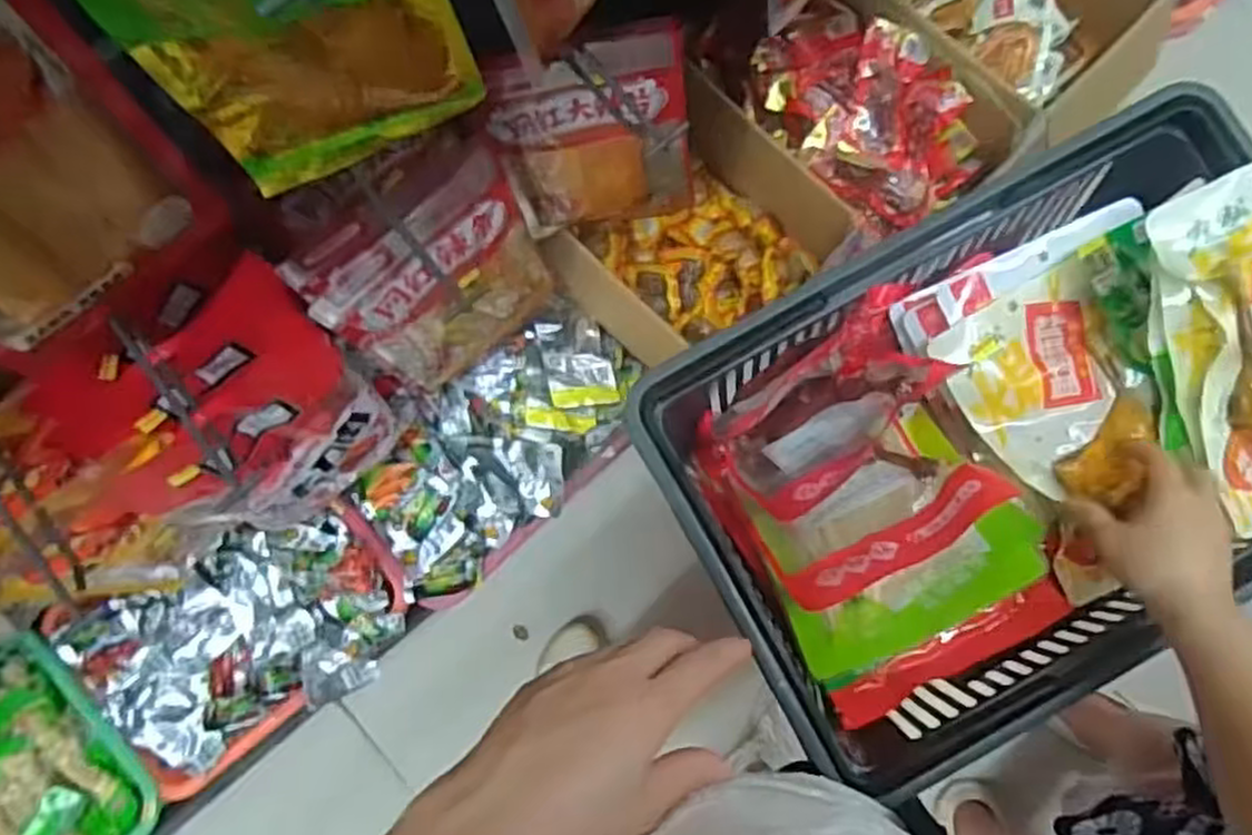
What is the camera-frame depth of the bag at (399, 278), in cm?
78.4
